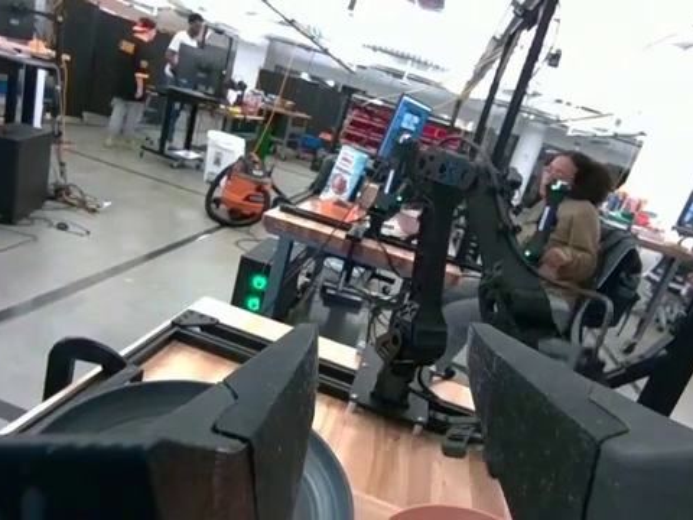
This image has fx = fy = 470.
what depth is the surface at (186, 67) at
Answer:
532.2 cm
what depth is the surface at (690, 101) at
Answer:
442.2 cm
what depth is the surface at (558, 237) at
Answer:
202.1 cm
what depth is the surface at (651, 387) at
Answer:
66.1 cm
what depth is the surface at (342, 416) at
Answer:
70.0 cm
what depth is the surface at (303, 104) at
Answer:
547.2 cm
